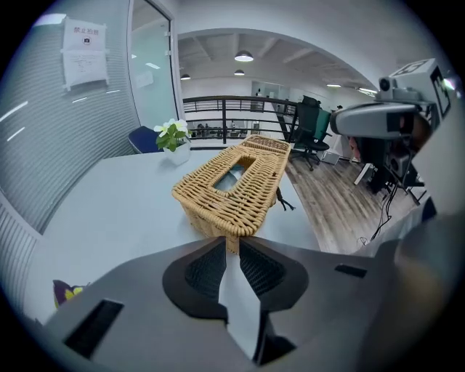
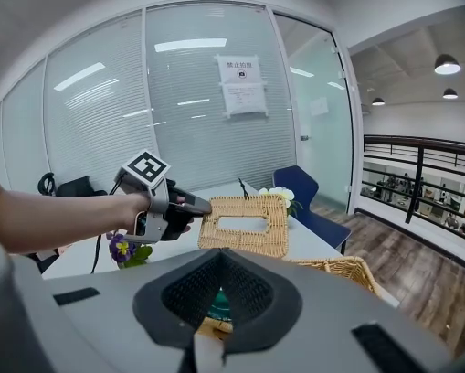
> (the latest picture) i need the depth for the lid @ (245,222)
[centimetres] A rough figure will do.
51 centimetres
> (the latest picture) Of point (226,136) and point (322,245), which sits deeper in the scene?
point (226,136)
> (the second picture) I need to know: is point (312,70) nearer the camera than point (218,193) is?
no
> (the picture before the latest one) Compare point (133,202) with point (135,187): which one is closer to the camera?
point (133,202)
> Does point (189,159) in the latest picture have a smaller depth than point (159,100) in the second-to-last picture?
yes
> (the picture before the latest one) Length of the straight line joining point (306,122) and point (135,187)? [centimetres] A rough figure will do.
221 centimetres
